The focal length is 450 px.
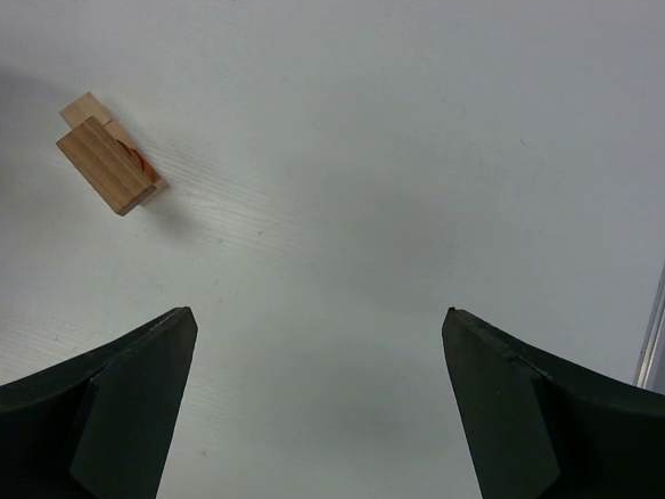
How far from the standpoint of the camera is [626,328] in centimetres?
43.9

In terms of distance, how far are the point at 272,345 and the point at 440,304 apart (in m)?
0.155

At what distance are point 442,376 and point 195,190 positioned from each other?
0.275 m

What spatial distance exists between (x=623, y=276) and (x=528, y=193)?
125 mm

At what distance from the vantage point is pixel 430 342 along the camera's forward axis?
1.338ft

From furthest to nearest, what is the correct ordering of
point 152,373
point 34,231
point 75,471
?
point 34,231
point 152,373
point 75,471

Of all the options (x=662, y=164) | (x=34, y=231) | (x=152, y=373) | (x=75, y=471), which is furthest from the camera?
(x=662, y=164)

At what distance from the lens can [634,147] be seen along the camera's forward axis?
45.2 cm

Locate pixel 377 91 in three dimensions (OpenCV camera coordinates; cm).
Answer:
(4.1, -14.5, 41.5)

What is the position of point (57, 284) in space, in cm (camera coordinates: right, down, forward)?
(-22.9, 2.9, 36.3)

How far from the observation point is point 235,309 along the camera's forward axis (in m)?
0.383

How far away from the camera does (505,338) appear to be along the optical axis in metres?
0.112

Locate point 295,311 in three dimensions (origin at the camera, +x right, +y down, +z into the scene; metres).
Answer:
(-0.033, 0.054, 0.391)

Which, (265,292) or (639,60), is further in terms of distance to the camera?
(639,60)

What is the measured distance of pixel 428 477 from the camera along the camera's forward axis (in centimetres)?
40.0

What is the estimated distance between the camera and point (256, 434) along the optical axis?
380 millimetres

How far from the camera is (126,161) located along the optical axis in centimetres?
28.1

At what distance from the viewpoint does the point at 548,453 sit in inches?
3.15

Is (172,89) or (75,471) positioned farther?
(172,89)

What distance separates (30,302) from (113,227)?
0.091m

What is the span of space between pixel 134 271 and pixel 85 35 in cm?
20.9

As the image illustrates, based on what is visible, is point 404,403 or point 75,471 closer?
point 75,471

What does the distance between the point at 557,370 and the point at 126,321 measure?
356mm
